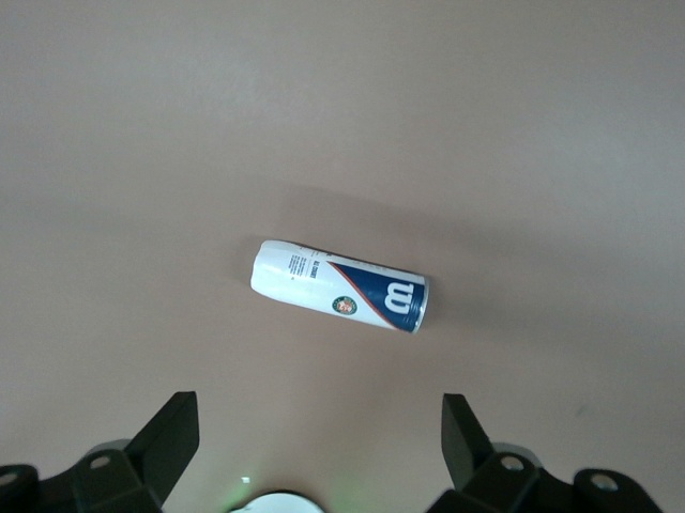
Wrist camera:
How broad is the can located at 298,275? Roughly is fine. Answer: 7 cm
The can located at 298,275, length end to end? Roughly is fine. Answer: 21 cm
